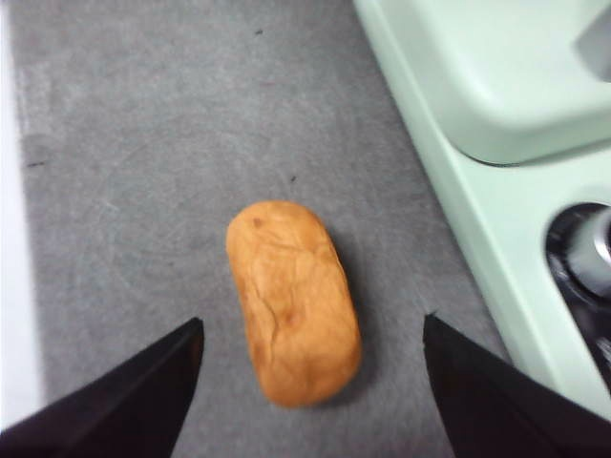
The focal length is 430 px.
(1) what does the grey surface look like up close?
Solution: it's a mottled grey with a few small dark specks and marks.
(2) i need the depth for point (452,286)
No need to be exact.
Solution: 9 in or so.
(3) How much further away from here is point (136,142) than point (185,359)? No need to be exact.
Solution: I'd say 6 in.
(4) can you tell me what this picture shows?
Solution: an orange-brown, potato-like object sits on a grey surface between two dark gripper fingers, with part of a pale green object on the right.
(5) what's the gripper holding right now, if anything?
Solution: nothing, it's empty
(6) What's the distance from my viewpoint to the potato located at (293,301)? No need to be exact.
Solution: About 7 in.
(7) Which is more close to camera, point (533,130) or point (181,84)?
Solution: Point (533,130).
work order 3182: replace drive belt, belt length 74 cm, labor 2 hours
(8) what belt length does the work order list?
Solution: the belt length is listed as 74 cm.
